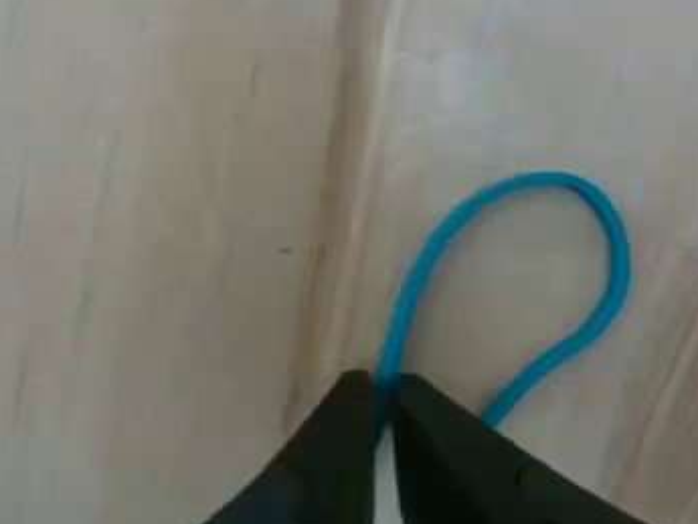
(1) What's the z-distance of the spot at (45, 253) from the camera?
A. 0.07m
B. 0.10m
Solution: A
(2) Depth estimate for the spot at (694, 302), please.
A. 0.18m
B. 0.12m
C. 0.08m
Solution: C
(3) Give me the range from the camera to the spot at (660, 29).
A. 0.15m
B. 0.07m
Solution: B
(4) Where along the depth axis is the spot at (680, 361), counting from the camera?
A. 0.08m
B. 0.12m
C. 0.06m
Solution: A
